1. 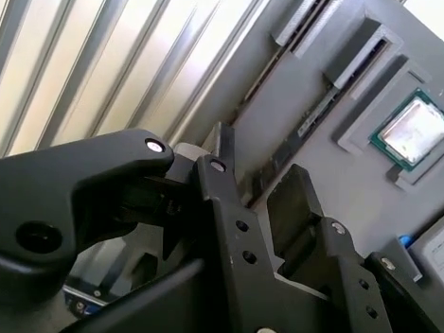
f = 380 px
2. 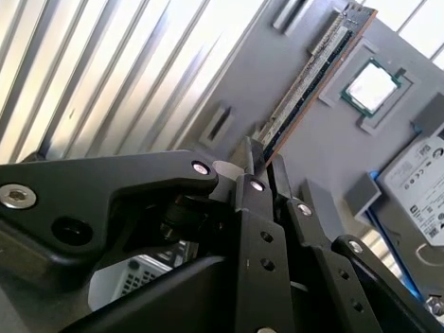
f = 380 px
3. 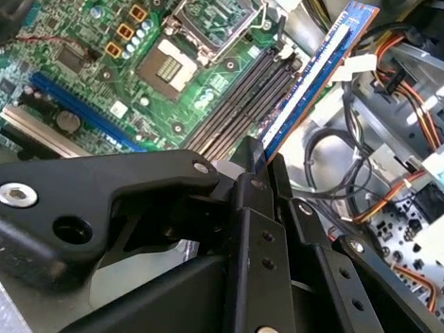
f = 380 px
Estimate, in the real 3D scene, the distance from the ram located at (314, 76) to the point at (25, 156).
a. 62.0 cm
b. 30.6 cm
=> b
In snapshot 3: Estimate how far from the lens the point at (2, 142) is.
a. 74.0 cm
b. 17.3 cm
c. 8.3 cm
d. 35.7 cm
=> d
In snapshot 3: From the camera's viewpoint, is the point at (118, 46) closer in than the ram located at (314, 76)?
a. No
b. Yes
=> a
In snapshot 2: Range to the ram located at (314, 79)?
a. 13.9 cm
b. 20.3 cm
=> a
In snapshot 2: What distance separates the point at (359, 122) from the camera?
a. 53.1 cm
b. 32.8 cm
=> b
